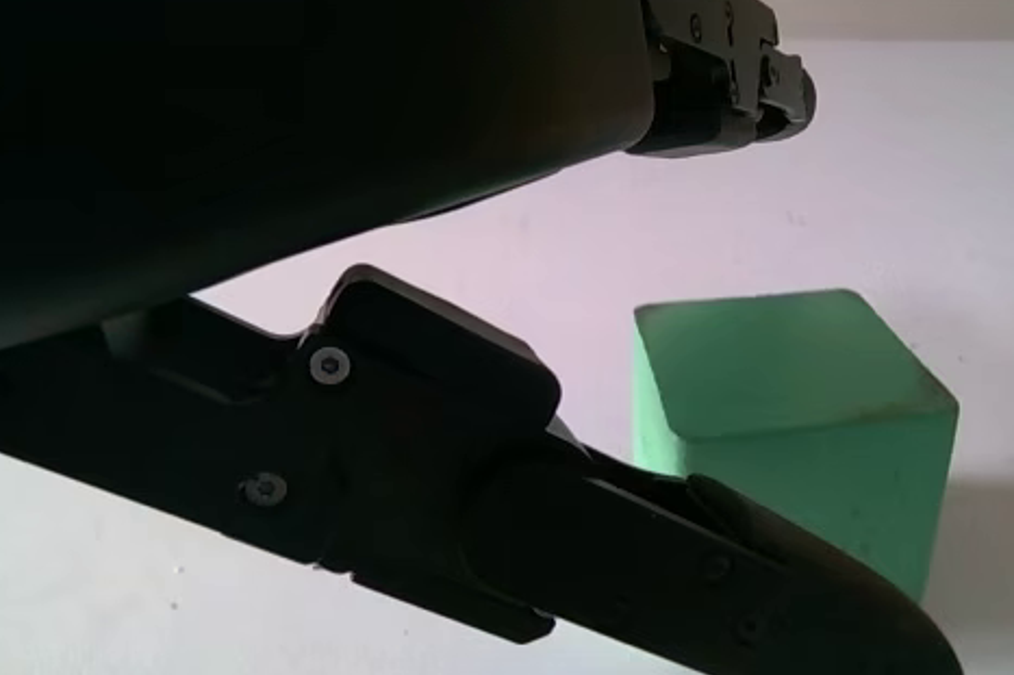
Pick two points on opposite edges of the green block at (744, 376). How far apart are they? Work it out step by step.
Physical size ≈ 6.0 cm
Edge pixels: (634, 322), (945, 477)
Apparent size = sqrt((945 - 634)^2 + (477 - 322)^2) = 347 px
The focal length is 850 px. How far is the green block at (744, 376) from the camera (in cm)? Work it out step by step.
Distance from the camera = focal length * physical size / apparent size = 850 * 6.0 / 347 = 14.7 cm
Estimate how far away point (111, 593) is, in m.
0.176
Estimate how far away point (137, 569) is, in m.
0.181
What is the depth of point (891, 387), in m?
0.140
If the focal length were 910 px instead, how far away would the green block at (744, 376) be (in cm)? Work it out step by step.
Distance from the camera = focal length * physical size / apparent size = 910 * 6.0 / 347 = 15.7 cm
